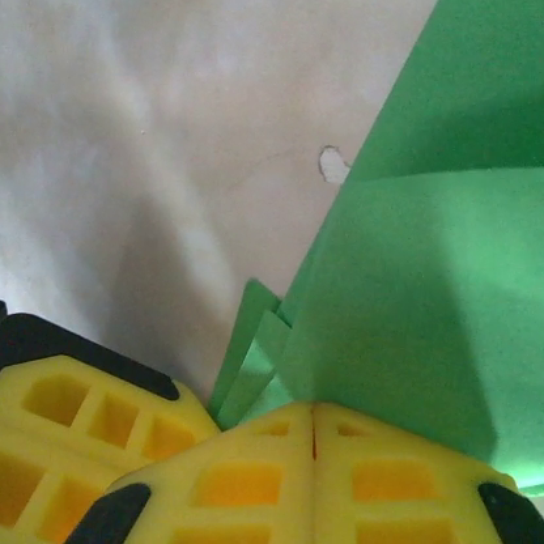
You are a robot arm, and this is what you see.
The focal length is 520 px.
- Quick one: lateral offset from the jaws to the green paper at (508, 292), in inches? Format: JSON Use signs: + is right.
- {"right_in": 1.0}
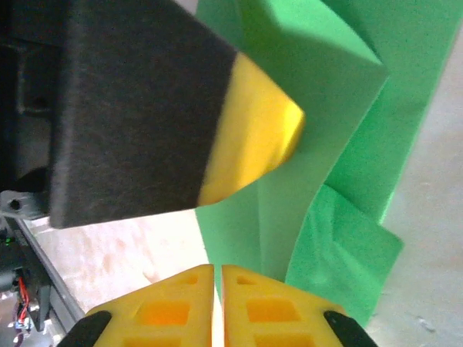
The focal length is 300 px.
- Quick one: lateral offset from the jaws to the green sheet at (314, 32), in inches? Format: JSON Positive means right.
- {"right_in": 1.2}
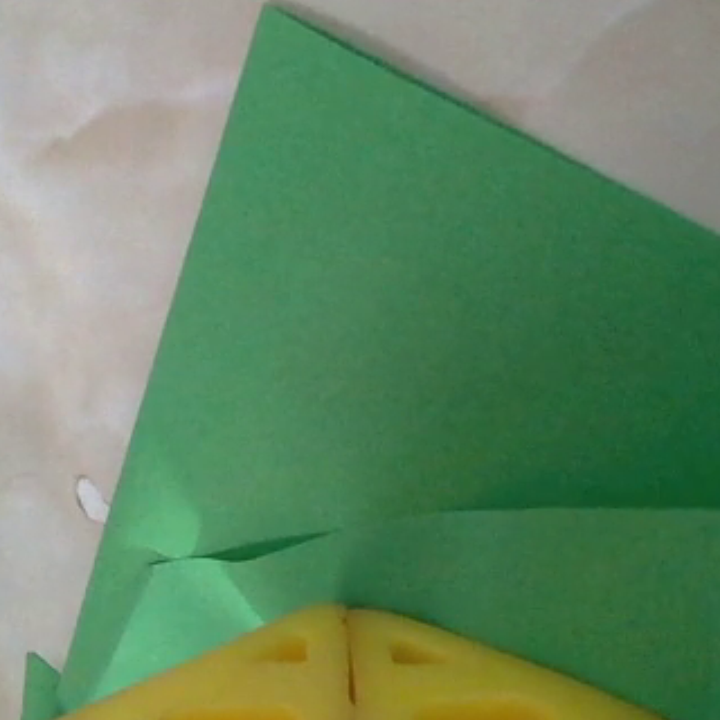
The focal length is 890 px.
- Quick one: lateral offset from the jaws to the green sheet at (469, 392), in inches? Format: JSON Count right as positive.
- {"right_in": 0.4}
